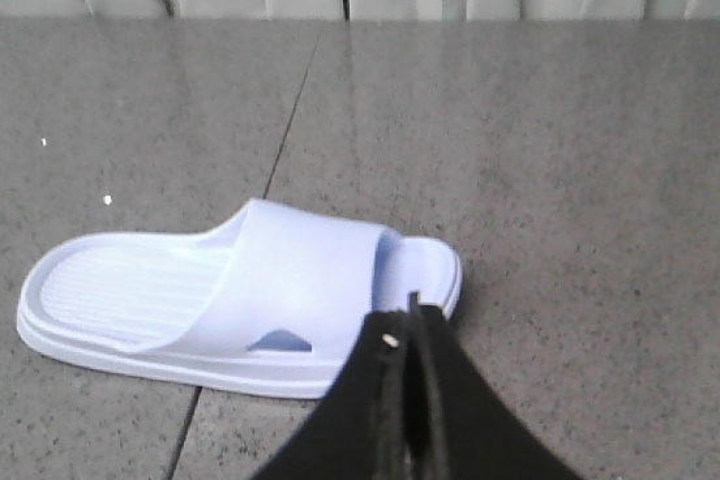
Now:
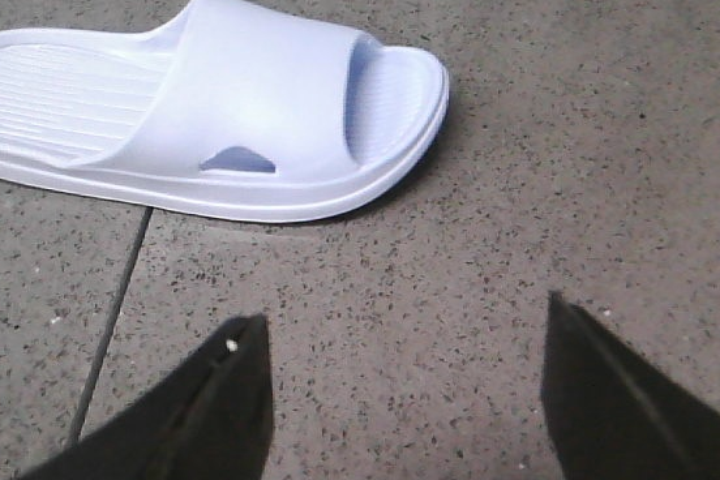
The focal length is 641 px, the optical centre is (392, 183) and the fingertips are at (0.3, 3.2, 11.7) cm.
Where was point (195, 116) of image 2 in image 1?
[245, 305]
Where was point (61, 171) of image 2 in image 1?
[127, 356]
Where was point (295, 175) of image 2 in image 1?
[329, 353]
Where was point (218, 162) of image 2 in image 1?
[263, 344]
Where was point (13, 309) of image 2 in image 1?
out of view
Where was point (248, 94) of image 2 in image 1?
[290, 284]
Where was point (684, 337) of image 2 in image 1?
out of view
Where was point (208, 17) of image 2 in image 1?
[258, 222]
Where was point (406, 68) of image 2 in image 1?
[423, 256]
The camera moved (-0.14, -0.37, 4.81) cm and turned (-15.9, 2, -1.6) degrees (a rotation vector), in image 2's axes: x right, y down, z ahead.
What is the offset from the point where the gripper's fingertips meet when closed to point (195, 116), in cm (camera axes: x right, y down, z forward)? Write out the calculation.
In image 1: (245, 305)
Lens distortion: small
With the camera's turn undone = (245, 305) rotated by (15.9, -2, 1.6) degrees = (222, 121)
Shift in x = 222 - 195 = 27 px
Pixels from centre = 222 - 392 = -170 px
Depth = (focal length · move right - pixels from centre · move ahead) / shift = (641 · (-0.14) - (-170) · 4.81) / 27 = (-89.74 - (-817.7)) / 27 = 727.96 / 27 = 27.0 cm
Right of the camera = (x - centre x) · depth / focal length = (195 - 392) · 27.0 / 641 = -8.3 cm
Down from the camera = (y - centre y) · depth / focal length = (116 - 183) · 27.0 / 641 = -2.8 cm
Offset = (right, down, depth) - fingertips = (-8.3, -2.8, 27.0) - (0.3, 3.2, 11.7) = (-8.6, -6.0, 15.3) cm
Is that point where the fingertips would close? no
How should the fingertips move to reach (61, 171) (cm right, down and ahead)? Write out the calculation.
In image 1: (127, 356)
Lens distortion: small
With the camera's turn undone = (127, 356) rotated by (15.9, -2, 1.6) degrees = (107, 168)
Shift in x = 107 - 61 = 46 px
Pixels from centre = 107 - 392 = -285 px
Depth = (focal length · move right - pixels from centre · move ahead) / shift = (641 · (-0.14) - (-285) · 4.81) / 46 = (-89.74 - (-1370.85)) / 46 = 1281.11 / 46 = 27.9 cm
Right of the camera ≈ -14.3 cm
Down from the camera ≈ -0.5 cm
Offset = (right, down, depth) - fingertips = (-14.3, -0.5, 27.9) - (0.3, 3.2, 11.7) = (-14.6, -3.7, 16.2) cm
Is that point where the fingertips would close? no
